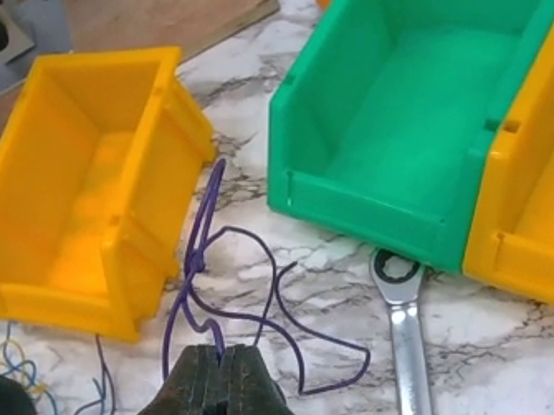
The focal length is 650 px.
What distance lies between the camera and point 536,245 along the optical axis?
1.014 ft

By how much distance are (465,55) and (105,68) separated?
0.234 metres

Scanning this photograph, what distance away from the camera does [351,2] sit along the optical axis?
0.384 m

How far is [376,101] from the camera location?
43.5cm

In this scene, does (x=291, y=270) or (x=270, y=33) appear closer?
(x=291, y=270)

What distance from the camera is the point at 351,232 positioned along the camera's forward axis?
0.366 metres

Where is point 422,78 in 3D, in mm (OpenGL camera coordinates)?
(93, 82, -433)

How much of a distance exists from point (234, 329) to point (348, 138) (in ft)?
0.471

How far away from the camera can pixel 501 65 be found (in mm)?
418

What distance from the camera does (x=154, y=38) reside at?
53.1 centimetres

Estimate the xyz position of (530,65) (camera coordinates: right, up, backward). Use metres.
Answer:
(0.120, 0.067, -0.322)

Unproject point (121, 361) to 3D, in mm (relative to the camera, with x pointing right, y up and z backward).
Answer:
(-100, -99, -409)

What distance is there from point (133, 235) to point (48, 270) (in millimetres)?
123

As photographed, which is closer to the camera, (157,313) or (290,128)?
(290,128)

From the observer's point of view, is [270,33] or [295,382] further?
[270,33]

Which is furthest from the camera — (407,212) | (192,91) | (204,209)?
(192,91)

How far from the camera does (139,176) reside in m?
0.379

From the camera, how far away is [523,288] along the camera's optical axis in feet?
1.041

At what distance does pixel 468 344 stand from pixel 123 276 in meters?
0.194

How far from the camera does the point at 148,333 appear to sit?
0.412 m

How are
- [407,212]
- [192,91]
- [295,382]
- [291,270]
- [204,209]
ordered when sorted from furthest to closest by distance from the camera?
[192,91] → [204,209] → [291,270] → [295,382] → [407,212]

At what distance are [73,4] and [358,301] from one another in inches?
15.41

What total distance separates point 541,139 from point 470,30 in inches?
4.83
